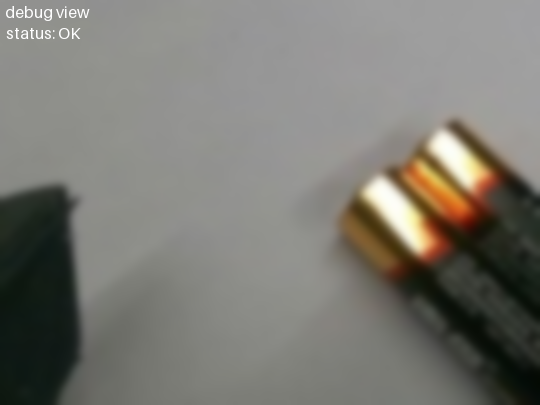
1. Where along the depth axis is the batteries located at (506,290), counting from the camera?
About 4.6 inches
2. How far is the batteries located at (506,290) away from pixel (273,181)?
About 1.6 inches
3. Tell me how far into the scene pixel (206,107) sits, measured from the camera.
About 5.3 inches
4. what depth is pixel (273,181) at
About 5.1 inches
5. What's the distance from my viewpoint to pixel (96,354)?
About 4.5 inches
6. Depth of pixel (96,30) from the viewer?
About 5.5 inches
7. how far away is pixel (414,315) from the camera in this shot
About 4.8 inches
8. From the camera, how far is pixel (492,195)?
About 4.8 inches
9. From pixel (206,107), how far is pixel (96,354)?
About 1.8 inches
